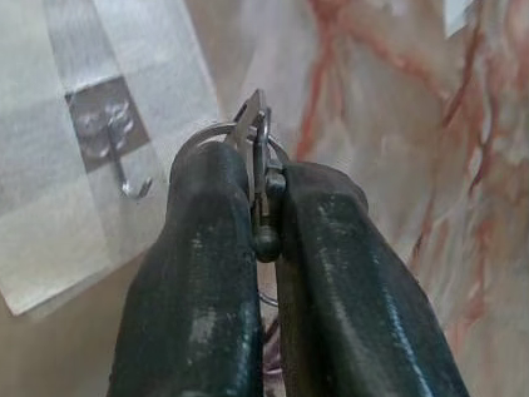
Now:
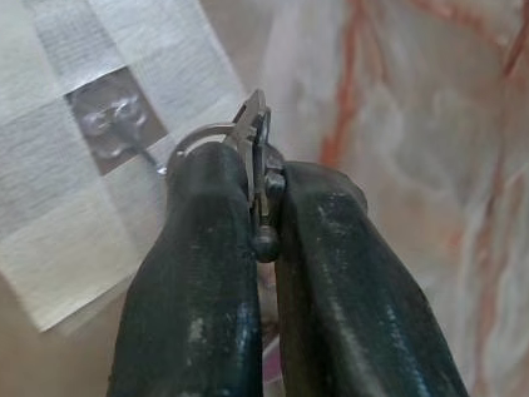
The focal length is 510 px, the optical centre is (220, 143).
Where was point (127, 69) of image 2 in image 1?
[122, 78]
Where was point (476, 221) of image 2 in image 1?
[405, 255]
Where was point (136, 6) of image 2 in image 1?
[137, 22]
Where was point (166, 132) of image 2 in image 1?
[148, 139]
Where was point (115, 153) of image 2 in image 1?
[102, 154]
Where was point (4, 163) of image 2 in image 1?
[1, 151]
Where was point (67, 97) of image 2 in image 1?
[66, 96]
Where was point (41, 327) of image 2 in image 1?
[15, 310]
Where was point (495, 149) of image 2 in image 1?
[428, 192]
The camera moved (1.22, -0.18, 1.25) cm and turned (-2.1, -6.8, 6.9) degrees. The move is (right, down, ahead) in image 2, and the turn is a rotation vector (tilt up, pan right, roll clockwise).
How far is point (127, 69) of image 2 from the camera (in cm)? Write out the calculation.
Match in image 1: (122, 78)
Lens distortion: small
Without the rotation = (122, 78) rotated by (2.1, 6.8, -6.9) degrees = (175, 69)
Parallax in x = 175 − 127 = 48 px
Pixels from centre = 175 − 220 = -45 px
Depth = (focal length × move right − pixels from centre × move ahead) ÷ parallax = (510 × 1.22 − (-45) × 1.25) ÷ 48 = (622.2 − (-56.25)) ÷ 48 = 678.45 ÷ 48 = 14.1 cm
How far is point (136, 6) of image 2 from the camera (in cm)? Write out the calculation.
Match in image 1: (137, 22)
Lens distortion: small
Without the rotation = (137, 22) rotated by (2.1, 6.8, -6.9) degrees = (183, 11)
Parallax in x = 183 − 136 = 47 px
Pixels from centre = 183 − 220 = -37 px
Depth = (focal length × move right − pixels from centre × move ahead) ÷ parallax = (510 × 1.22 − (-37) × 1.25) ÷ 47 = (622.2 − (-46.25)) ÷ 47 = 668.45 ÷ 47 = 14.2 cm
